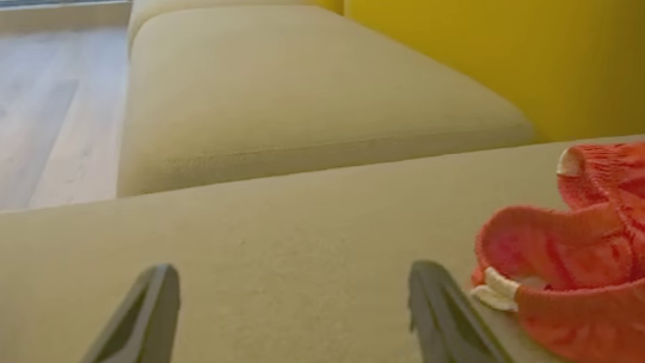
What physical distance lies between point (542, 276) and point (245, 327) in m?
0.160

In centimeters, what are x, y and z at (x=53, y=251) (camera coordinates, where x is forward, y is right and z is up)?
(40.1, -19.0, -4.9)

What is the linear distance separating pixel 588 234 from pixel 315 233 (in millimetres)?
180

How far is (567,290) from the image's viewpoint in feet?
0.920

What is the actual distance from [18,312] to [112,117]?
172.7cm

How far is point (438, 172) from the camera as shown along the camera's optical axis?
1.689 ft

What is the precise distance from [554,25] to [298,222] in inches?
22.87

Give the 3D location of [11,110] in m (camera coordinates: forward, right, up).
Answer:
(2.032, -1.103, 0.254)

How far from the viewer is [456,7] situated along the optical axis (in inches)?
43.30

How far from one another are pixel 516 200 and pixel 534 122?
453mm

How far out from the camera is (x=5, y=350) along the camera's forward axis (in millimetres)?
302

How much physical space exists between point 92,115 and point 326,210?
1741 millimetres

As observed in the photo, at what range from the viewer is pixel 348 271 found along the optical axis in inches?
14.37

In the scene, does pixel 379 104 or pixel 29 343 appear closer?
pixel 29 343

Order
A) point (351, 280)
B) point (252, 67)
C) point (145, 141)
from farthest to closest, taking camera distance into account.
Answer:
point (252, 67) → point (145, 141) → point (351, 280)

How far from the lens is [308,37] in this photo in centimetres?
117.4

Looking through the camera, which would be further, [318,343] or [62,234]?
[62,234]

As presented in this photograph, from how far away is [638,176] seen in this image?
1.103 ft

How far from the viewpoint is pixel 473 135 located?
78.2 centimetres

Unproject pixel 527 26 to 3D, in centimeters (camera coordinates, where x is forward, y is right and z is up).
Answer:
(90.0, 30.2, 22.7)

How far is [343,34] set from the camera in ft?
4.103

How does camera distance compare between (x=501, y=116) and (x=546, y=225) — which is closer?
(x=546, y=225)

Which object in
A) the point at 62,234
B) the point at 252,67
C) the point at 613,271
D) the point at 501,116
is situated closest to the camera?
the point at 613,271
